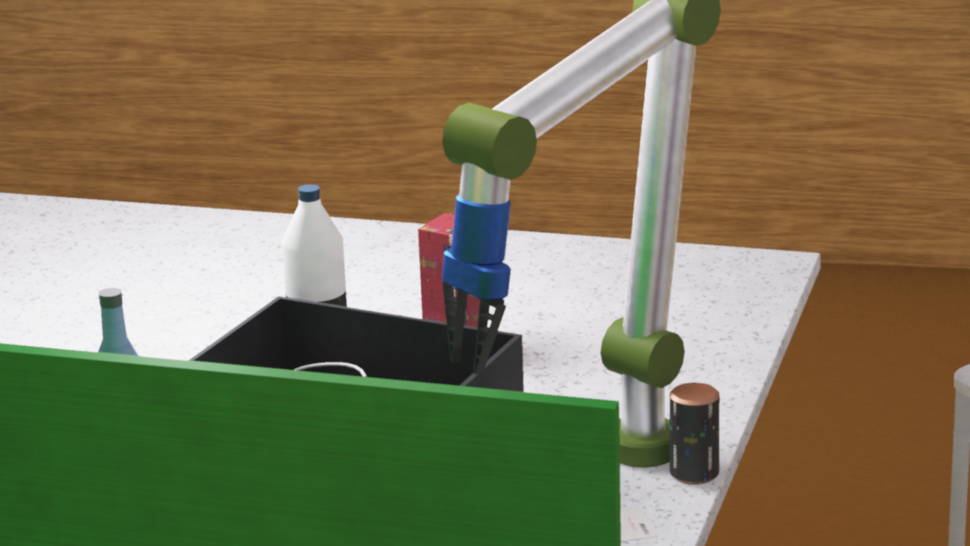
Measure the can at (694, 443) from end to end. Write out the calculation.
True size ≈ 13.4 cm
Edges: (694, 382), (694, 484)
Size in the image = 484 − 382 = 102 px
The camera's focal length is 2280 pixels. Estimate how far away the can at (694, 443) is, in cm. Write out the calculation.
Depth = focal length × true size / size in the image = 2280 × 13.4 / 102 = 299.5 cm
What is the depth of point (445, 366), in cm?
314.1
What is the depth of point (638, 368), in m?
3.021
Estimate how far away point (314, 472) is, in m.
2.438
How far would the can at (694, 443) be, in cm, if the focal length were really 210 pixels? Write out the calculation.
Depth = focal length × true size / size in the image = 210 × 13.4 / 102 = 27.6 cm
